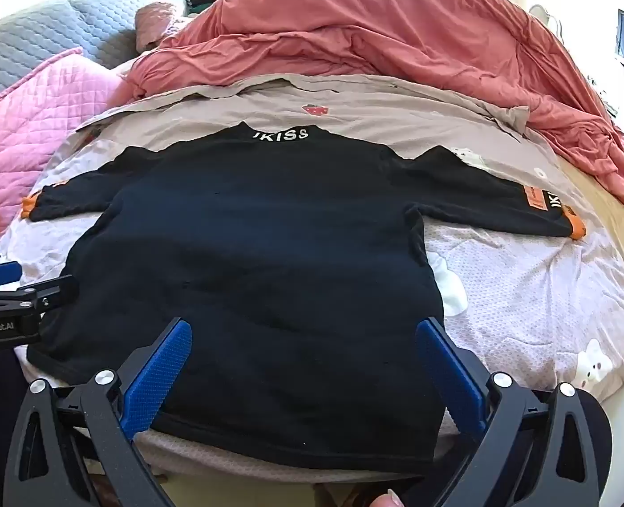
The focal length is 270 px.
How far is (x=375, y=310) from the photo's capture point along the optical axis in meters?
0.23

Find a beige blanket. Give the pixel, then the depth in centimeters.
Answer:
(390,109), 51.6 centimeters

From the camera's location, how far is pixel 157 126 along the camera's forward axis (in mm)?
490

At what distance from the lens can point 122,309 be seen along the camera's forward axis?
0.22 metres

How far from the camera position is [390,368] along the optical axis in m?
0.20

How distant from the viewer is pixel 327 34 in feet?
1.81

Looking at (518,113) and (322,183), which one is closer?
(322,183)

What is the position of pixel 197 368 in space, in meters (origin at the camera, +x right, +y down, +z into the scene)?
(-0.093, 0.095, 0.196)

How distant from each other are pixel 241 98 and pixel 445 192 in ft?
1.66

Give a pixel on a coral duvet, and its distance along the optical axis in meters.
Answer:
(390, 38), 0.523 meters

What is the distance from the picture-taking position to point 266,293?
239 mm

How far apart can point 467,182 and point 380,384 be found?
31.5 centimetres

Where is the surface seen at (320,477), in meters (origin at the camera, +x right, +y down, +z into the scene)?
(0.009, 0.174, 0.159)

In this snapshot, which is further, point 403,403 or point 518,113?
point 518,113

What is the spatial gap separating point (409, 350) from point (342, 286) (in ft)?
0.27

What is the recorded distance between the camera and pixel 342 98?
0.55 meters

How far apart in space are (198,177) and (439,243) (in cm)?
33.1

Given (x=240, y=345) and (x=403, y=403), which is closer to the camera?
(x=403, y=403)

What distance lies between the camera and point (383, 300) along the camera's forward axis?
23.3 centimetres
